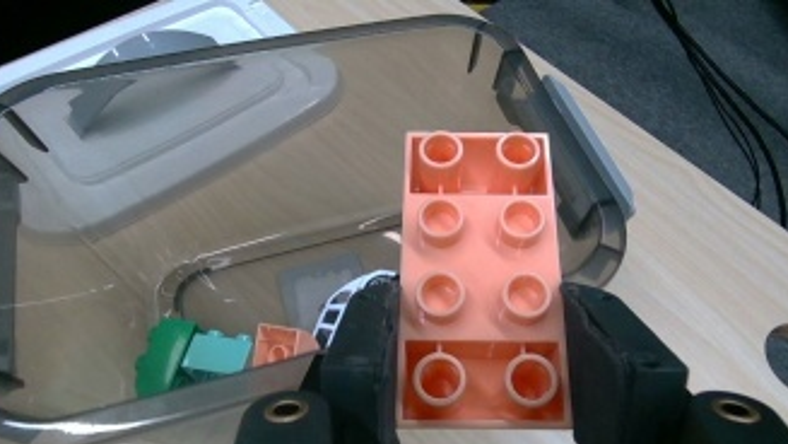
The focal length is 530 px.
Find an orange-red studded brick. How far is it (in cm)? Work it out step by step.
Position in the image: (480, 283)
Endpoints: (401, 279), (560, 279)
Apparent size = 560 - 401 = 159 px
Actual size ≈ 3.5 cm
Distance = focal length × actual size / apparent size = 530 × 3.5 / 159 = 11.7 cm
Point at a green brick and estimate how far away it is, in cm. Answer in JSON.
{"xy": [172, 355], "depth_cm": 26.2}
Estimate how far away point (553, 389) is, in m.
0.10
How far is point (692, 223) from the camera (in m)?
0.37
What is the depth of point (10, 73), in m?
0.38
